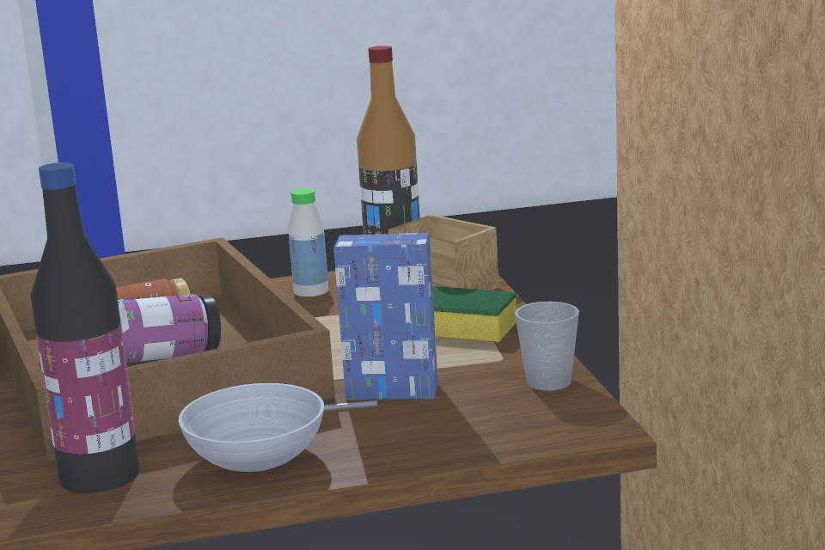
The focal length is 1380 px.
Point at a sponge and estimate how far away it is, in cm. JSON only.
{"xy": [473, 314], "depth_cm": 158.0}
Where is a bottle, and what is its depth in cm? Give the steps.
Location: (307, 245)
Endpoints: (302, 188), (311, 295)
Apparent span = √((311 - 302)² + (295 - 188)²) = 107 px
True span ≈ 13.9 cm
Depth = focal length · true span / apparent span = 1380 · 13.9 / 107 = 179.3 cm
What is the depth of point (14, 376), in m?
1.532
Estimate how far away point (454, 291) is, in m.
1.640
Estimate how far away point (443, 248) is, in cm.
169.9
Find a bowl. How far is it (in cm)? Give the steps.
Location: (250, 423)
Endpoints: (180, 427), (318, 427)
Apparent span = 318 - 180 = 138 px
True span ≈ 13.6 cm
Depth = focal length · true span / apparent span = 1380 · 13.6 / 138 = 136.0 cm
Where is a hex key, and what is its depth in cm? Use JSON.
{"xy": [350, 406], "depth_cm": 142.6}
